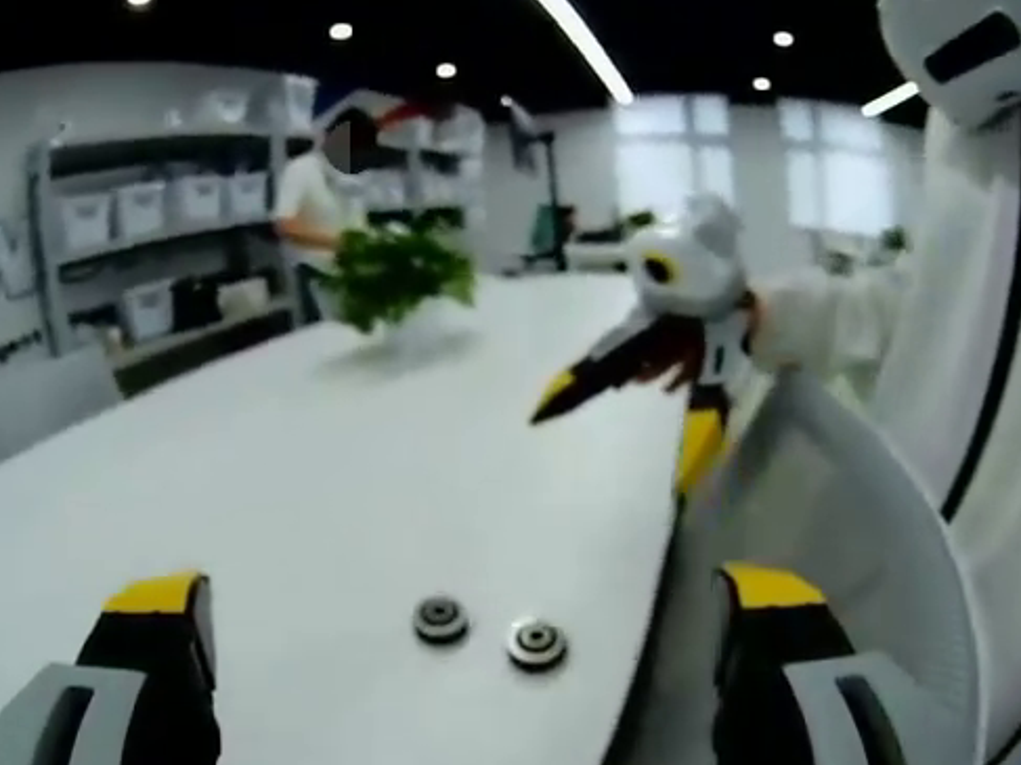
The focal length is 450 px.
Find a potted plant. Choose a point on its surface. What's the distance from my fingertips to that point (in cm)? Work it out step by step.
Where the fingertips would meet: pixel (466, 578), depth: about 11.6 cm
Potted plant: pixel (397, 275), depth: about 92.4 cm
Forward = object depth - fingertip depth = 92.4 - 11.6 = 80.8 cm
Right of the fingertips: about -12.3 cm
Down from the fingertips: about -26.0 cm
Distance = sqrt(forward^2 + right^2 + down^2) = sqrt(80.8^2 + (-12.3)^2 + (-26.0)^2) = 85.8 cm
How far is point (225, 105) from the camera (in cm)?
199.3
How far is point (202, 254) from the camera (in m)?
2.530
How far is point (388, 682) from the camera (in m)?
0.264
